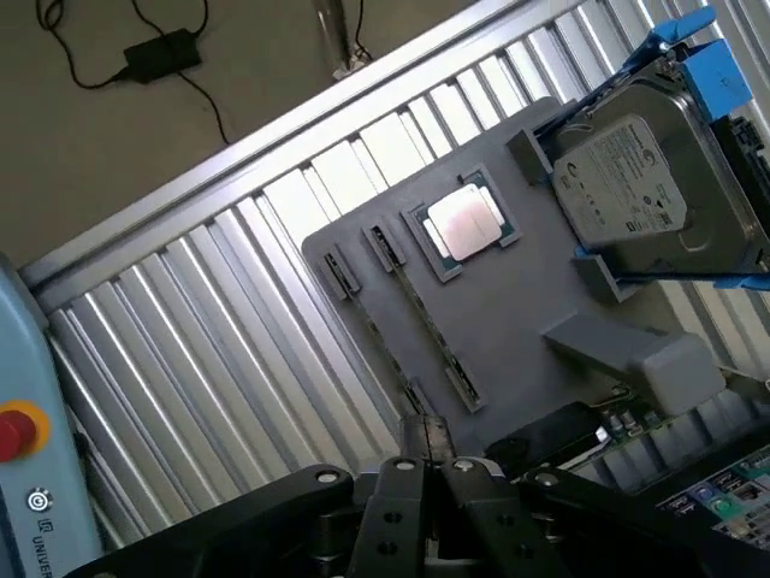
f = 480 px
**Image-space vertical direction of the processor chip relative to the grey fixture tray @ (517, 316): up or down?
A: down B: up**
B

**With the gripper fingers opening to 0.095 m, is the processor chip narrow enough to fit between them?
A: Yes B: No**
A

